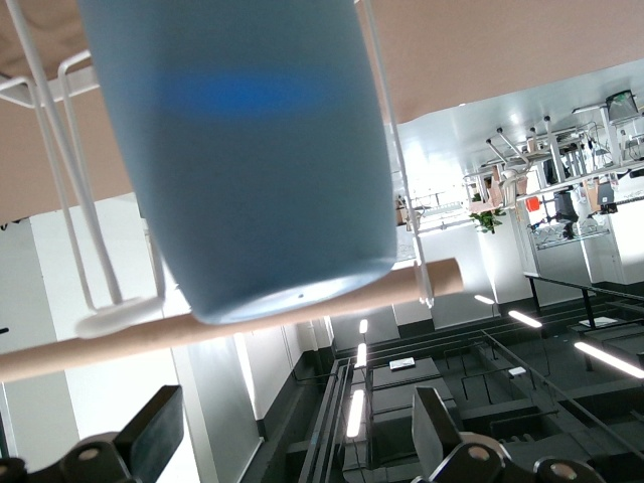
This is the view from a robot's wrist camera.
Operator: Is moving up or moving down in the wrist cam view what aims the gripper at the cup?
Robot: up
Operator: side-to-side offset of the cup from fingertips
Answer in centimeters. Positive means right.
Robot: -0.9
